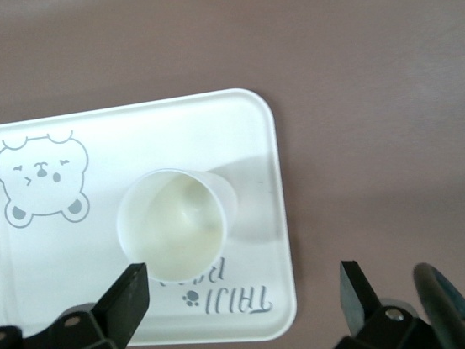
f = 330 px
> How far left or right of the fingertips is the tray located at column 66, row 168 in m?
Left: 0.185 metres
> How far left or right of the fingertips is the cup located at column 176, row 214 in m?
Left: 0.070 metres
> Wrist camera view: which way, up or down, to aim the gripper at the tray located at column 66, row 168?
Up
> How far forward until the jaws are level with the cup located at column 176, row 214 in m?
0.134 metres
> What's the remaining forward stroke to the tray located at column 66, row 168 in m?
0.161 metres
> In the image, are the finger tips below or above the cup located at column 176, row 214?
Below
